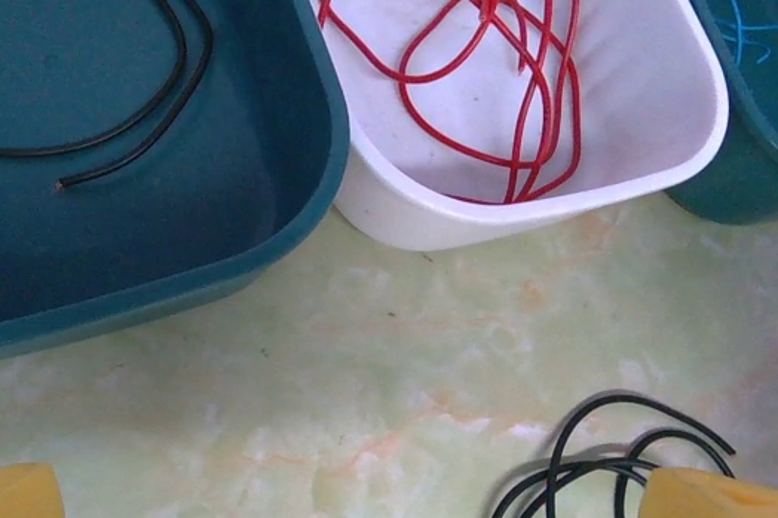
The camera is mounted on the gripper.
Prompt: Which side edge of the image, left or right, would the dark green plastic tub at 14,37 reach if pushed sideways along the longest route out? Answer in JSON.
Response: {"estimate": "right"}

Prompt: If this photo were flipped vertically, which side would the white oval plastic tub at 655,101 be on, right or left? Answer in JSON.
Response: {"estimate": "right"}

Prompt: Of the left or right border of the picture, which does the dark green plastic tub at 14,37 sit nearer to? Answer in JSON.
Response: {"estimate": "left"}

